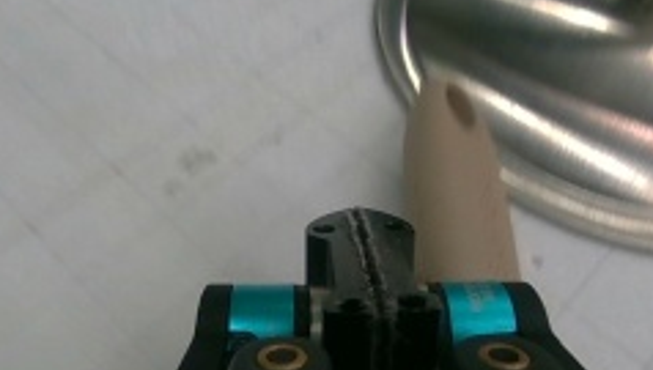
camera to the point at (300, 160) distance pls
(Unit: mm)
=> Approximately 150 millimetres.
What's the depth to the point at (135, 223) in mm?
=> Approximately 136 millimetres.
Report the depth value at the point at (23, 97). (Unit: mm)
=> Approximately 157 millimetres.
